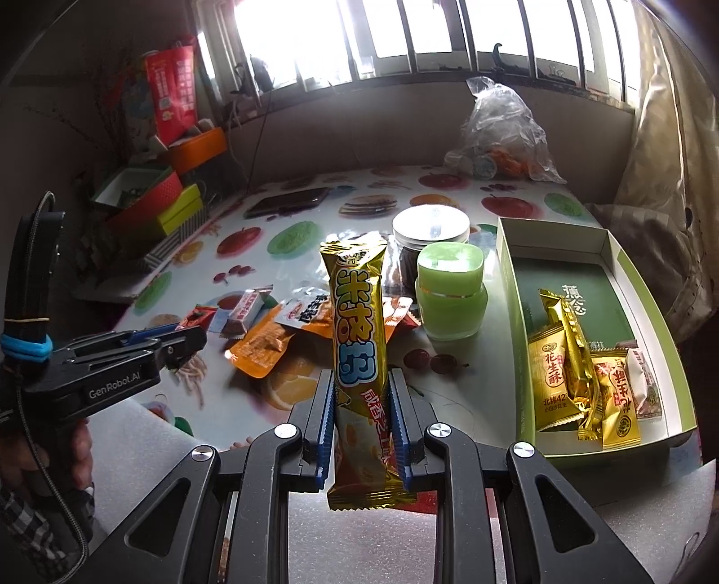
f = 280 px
Query: depth from camera for the green box near (512,315)
Round it.
Result: 8 inches, roughly.
Query: Next, the distance between the long gold snack bar near (360,342) and the green jar near (450,292). Round it.
Result: ~4 inches
Query: The green jar near (450,292) is how far from the camera? Round it.
Result: The camera is 7 inches from the green jar near (450,292).
